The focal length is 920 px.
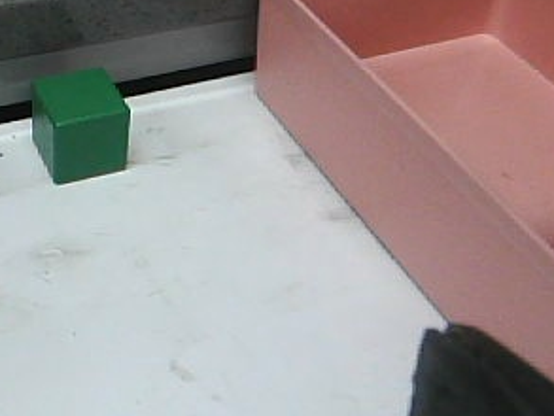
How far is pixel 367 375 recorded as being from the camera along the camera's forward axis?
496mm

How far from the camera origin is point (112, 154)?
56.7 centimetres

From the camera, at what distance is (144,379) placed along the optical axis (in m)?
0.471

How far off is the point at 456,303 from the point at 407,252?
0.144 feet

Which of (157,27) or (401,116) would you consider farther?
(157,27)

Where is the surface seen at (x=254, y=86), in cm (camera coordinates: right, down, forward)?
(-1.6, -8.8, 66.8)

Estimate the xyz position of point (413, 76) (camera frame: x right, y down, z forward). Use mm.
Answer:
(100, -98, 701)

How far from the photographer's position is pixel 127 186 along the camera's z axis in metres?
0.572

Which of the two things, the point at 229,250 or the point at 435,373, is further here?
the point at 229,250

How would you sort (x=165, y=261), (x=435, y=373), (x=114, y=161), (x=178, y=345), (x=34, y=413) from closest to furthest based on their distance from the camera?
1. (x=435, y=373)
2. (x=34, y=413)
3. (x=178, y=345)
4. (x=165, y=261)
5. (x=114, y=161)

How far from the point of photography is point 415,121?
19.54 inches

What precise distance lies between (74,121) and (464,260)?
0.757ft

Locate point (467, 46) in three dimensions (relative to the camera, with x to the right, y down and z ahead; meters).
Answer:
(0.148, -0.127, 0.744)

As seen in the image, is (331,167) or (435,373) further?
(331,167)

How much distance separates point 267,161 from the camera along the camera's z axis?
0.610 m

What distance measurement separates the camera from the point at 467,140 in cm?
65.2

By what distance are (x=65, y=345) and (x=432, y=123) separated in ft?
1.023

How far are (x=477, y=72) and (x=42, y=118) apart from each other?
34.0 cm

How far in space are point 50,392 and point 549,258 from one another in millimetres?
244

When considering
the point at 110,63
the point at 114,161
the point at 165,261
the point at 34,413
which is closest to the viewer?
the point at 34,413

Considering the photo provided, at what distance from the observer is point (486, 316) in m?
0.496

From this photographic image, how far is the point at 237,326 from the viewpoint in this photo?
506 mm

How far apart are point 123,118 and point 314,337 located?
0.171m
